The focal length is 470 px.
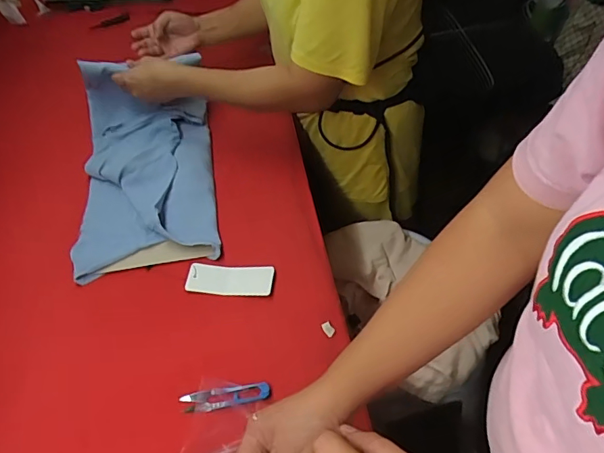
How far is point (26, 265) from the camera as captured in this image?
0.714m

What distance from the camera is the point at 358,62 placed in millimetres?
666

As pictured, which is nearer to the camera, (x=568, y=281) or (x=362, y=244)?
(x=568, y=281)

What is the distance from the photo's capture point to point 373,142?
86.9 cm

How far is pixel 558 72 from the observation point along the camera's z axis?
1.431 meters

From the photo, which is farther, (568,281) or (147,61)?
(147,61)

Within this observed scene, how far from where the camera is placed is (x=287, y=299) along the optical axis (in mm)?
632

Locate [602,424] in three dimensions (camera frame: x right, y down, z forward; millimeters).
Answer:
(148, 98, 230)

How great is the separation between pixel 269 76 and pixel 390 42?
7.87 inches

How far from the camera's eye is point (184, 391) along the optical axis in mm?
558

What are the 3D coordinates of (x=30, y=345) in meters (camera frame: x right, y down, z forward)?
(-0.363, 0.159, 0.624)

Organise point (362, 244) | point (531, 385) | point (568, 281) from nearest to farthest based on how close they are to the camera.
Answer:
point (568, 281), point (531, 385), point (362, 244)

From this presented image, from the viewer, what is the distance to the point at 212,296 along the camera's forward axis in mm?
641

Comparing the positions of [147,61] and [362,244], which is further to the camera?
[362,244]

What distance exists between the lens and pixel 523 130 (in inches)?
60.03

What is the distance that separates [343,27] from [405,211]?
19.35 inches

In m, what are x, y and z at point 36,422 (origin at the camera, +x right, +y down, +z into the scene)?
(-0.315, 0.232, 0.553)

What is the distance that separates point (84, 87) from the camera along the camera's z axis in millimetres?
847

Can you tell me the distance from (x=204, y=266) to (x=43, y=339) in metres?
0.231

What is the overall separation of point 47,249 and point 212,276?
0.281 metres

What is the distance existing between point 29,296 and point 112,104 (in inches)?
13.94

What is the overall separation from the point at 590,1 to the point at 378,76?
763 millimetres

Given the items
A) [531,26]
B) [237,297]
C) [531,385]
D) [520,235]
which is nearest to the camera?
[531,385]
